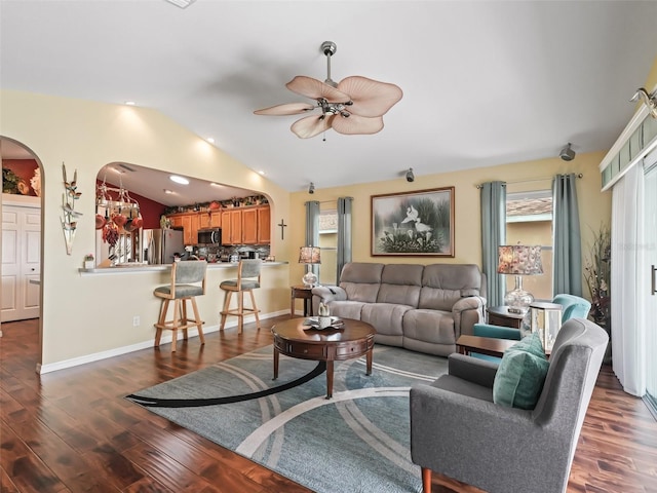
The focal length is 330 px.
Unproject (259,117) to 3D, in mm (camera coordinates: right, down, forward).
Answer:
(-891, -1657, 4191)

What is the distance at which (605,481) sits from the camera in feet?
5.81

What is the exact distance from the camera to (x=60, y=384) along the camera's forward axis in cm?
304

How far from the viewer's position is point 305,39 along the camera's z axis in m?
2.75

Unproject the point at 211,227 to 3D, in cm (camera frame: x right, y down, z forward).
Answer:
(-281, -46, 787)

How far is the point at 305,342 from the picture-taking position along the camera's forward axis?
2.69 meters

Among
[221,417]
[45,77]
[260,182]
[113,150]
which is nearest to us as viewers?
[221,417]

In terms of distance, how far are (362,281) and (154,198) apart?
6352 mm

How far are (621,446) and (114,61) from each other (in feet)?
16.3

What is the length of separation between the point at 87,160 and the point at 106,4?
1.91 meters

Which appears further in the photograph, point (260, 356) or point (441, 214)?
point (441, 214)

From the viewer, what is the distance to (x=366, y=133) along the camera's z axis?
10.1ft

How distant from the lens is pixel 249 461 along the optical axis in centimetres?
192

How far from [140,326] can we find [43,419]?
1.82 meters

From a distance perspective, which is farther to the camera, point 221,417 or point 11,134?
point 11,134

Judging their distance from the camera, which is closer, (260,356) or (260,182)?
(260,356)

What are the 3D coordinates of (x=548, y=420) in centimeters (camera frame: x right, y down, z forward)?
(91, 72, 135)

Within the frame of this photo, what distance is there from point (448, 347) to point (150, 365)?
11.0 feet

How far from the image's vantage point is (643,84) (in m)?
2.69

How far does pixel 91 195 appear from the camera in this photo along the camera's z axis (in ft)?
12.2

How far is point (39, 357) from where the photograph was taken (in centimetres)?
341

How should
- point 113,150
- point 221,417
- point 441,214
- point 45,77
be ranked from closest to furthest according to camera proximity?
1. point 221,417
2. point 45,77
3. point 113,150
4. point 441,214

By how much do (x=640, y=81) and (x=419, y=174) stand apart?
8.77 ft
